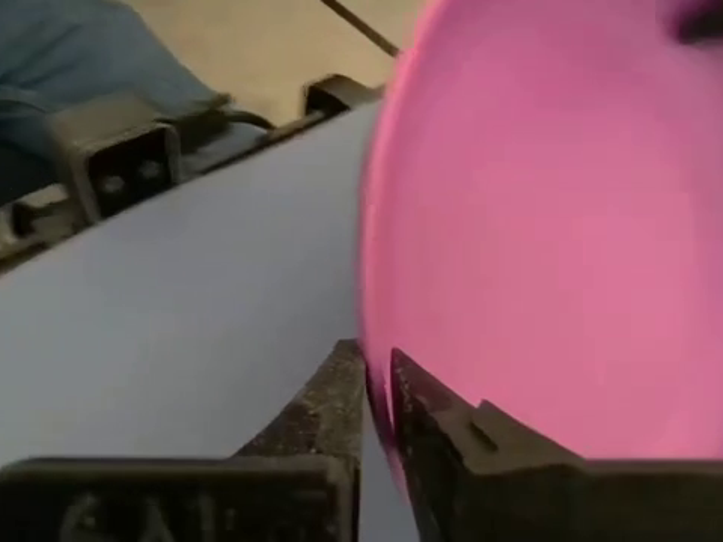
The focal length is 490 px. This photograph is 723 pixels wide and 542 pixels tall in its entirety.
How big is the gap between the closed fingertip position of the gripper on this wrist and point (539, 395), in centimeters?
5.9

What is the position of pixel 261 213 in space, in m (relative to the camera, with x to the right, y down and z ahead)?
(-0.049, -0.028, 0.236)

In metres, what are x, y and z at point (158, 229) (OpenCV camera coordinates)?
(-0.092, -0.019, 0.215)

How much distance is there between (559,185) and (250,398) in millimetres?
129

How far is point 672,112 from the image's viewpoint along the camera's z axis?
17.2 cm

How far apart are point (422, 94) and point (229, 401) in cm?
12.8

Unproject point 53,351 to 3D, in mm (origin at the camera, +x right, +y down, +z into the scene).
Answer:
(-115, 30, 173)

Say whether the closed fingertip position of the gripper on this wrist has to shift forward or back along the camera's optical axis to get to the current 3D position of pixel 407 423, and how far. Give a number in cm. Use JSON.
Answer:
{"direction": "back", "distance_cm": 2.8}

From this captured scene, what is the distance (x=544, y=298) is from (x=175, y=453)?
131mm

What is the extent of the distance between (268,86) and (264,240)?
152.3 cm

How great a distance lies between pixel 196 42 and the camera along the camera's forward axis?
1635 millimetres

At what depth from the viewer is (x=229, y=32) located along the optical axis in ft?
5.662

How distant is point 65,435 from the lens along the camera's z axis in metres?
0.159

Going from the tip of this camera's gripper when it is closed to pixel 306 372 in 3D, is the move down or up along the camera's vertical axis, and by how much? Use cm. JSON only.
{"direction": "down", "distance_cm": 2.1}

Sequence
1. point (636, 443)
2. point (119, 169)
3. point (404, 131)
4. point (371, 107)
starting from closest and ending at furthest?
point (404, 131) → point (636, 443) → point (119, 169) → point (371, 107)

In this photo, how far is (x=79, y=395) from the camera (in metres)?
0.167

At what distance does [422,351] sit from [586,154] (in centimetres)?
8.4

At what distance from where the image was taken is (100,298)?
0.189 metres

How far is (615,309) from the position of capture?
0.516 ft

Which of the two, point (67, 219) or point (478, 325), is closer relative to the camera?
point (478, 325)

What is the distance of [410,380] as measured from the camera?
85mm

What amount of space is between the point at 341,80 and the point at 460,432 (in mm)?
293

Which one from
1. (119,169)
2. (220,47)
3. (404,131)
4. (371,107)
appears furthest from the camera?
(220,47)

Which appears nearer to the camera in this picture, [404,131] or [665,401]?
[404,131]

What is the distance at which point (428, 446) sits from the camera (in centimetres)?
7.2

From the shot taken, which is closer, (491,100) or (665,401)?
(491,100)

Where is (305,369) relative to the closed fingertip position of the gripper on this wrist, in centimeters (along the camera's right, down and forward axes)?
(-2.4, 2.0, 8.7)
